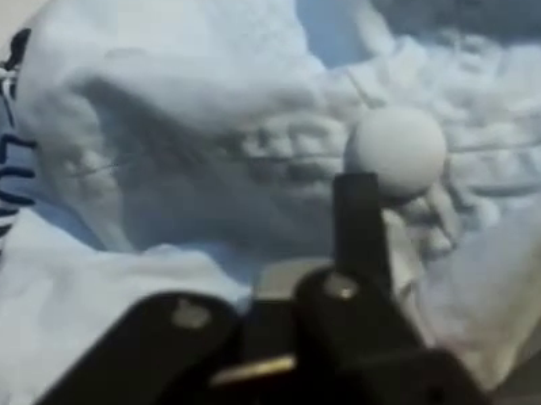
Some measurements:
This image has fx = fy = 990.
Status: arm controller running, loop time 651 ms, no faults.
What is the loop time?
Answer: The loop time is 651 ms.
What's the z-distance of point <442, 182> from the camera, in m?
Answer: 0.161 m, roughly.
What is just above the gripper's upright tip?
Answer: A white, ball-like object
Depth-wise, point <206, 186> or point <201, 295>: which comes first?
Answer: Closer: point <201, 295>
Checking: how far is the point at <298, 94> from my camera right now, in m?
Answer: 0.170 m.
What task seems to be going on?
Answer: Handling something on crumpled fabric
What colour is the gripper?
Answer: The gripper is mostly black.
